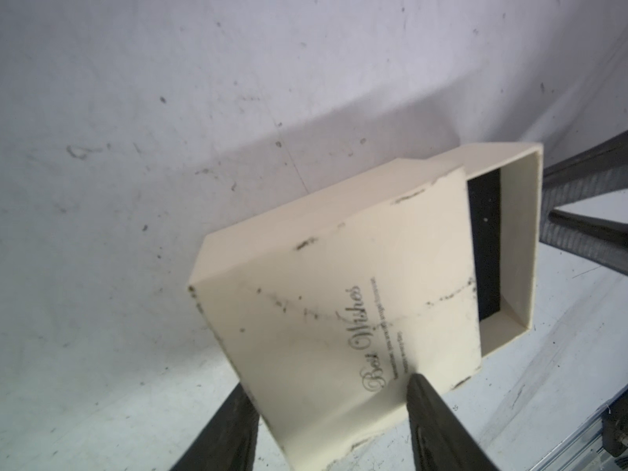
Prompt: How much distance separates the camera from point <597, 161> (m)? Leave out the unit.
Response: 0.091

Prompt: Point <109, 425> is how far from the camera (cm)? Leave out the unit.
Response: 9.9

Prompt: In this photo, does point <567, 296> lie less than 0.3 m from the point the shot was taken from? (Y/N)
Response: Y

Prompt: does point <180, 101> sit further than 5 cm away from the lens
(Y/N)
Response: Y

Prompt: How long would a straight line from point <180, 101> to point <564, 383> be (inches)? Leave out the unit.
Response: 11.9

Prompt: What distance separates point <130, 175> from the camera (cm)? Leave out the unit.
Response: 7.7

